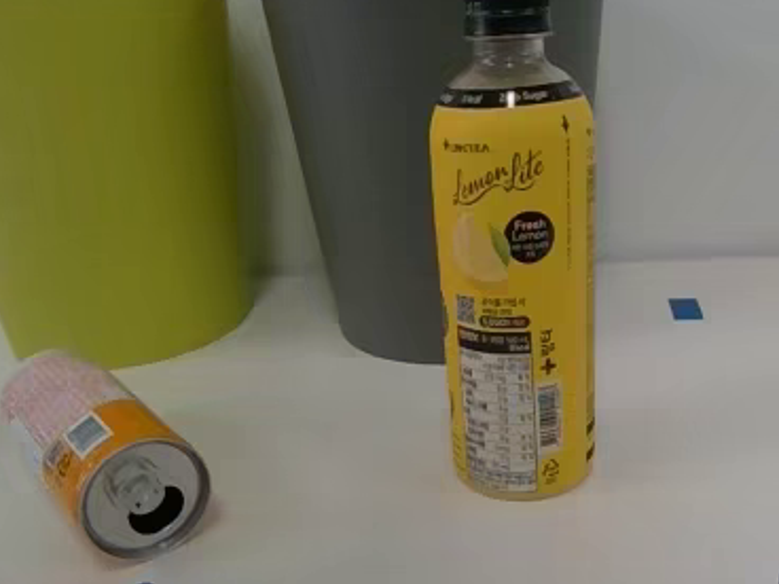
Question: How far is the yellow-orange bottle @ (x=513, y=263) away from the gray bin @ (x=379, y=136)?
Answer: 6.1 inches

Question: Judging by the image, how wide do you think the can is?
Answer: 1.9 inches

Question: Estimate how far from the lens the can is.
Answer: 12.6 inches

